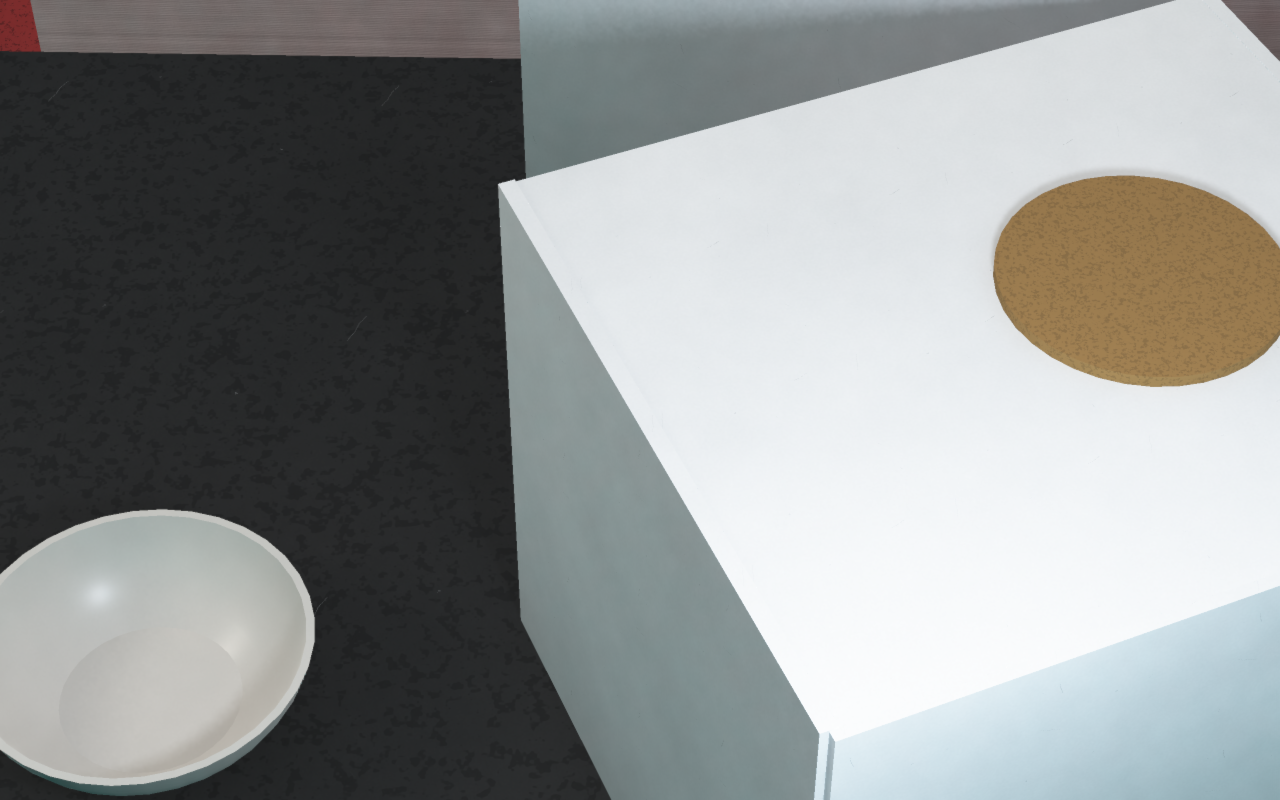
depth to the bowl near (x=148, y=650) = 94.1 centimetres
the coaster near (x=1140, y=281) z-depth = 76.6 centimetres
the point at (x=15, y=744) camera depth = 89.0 centimetres
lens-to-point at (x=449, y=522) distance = 99.1 centimetres
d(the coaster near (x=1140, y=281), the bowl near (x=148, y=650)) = 39.5 centimetres
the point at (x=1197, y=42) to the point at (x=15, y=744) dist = 47.0 centimetres
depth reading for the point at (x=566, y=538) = 85.2 centimetres
